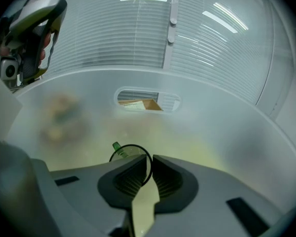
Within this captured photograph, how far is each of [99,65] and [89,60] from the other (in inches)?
2.78

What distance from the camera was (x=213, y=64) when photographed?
0.305m

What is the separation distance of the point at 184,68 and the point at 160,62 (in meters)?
0.132

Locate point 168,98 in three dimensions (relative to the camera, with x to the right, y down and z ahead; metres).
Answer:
(0.125, -0.123, 0.465)

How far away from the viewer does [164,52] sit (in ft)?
0.982

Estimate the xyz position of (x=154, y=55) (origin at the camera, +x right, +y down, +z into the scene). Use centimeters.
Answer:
(2.9, -31.2, 31.9)

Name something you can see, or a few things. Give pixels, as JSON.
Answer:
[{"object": "clear cup", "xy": [128, 153]}]

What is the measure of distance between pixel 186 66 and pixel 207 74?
14.3 cm

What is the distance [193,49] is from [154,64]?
0.733 feet

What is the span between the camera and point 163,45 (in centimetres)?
28.7

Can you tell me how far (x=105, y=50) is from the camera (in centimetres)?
29.8

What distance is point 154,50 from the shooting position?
0.305 m

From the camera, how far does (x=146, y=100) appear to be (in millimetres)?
388

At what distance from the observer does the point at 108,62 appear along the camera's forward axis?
33.9 cm

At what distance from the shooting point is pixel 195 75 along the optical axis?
366 mm
